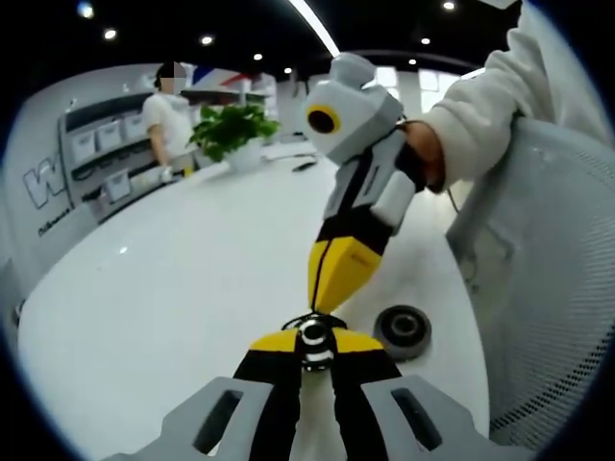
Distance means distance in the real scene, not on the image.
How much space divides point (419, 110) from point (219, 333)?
5.132 m

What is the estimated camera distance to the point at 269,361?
0.232ft

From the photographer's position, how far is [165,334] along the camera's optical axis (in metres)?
0.140

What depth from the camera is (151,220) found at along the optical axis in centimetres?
43.0

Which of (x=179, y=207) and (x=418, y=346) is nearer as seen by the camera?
(x=418, y=346)

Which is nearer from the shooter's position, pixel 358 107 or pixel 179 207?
pixel 358 107

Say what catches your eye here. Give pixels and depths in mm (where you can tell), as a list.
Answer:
- metal wheel [313, 351]: 114 mm
- thin black rubber ring [307, 318]

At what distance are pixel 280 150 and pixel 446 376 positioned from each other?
1.351 metres

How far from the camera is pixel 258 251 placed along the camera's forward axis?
251mm

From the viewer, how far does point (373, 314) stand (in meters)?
0.153

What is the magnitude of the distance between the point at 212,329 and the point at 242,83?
363.2 cm

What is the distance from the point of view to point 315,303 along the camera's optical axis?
0.391 feet

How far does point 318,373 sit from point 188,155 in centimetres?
140.0

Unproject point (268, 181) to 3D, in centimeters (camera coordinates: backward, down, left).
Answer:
(-56.1, -15.8, 12.4)

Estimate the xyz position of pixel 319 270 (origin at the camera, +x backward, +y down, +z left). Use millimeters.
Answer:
(-131, 22, -5)

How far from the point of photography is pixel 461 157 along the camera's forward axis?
149mm

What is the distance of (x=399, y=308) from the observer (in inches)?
5.21

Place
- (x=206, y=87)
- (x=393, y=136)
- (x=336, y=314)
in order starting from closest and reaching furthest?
(x=393, y=136)
(x=336, y=314)
(x=206, y=87)
